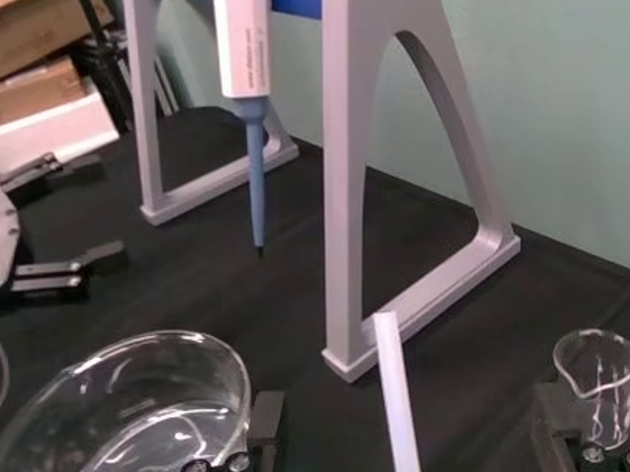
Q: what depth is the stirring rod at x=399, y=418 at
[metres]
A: about 0.167m
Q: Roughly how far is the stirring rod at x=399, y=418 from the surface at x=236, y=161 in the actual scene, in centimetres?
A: about 49.0cm
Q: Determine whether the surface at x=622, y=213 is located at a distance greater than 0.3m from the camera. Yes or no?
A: yes
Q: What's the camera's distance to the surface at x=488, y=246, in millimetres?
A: about 428mm
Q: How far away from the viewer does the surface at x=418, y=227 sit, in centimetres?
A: about 49.2cm
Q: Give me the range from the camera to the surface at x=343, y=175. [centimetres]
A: about 32.5cm
